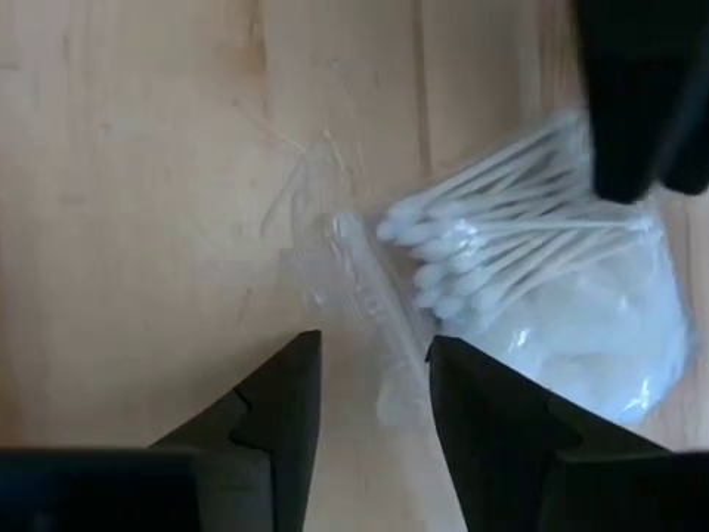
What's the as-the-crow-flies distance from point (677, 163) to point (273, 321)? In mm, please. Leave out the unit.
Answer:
117
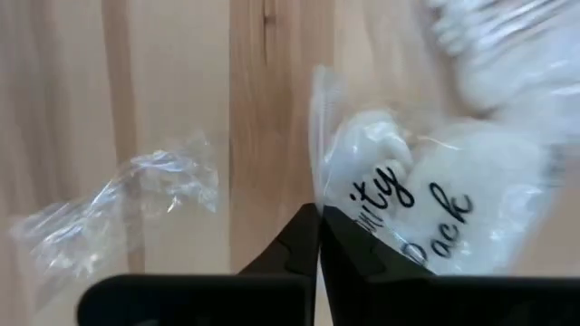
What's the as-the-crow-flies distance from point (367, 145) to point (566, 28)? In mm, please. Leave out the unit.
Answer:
84
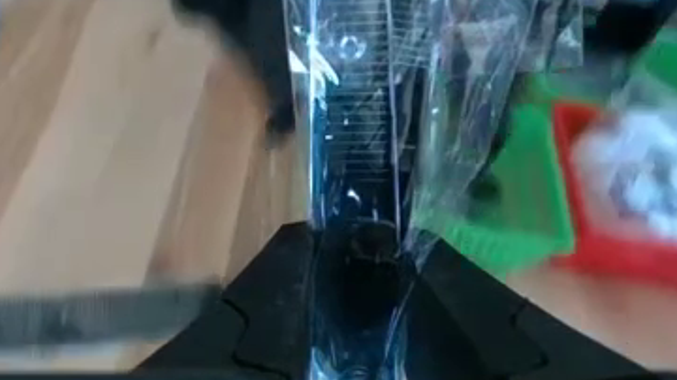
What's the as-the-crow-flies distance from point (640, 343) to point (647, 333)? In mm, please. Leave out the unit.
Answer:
10
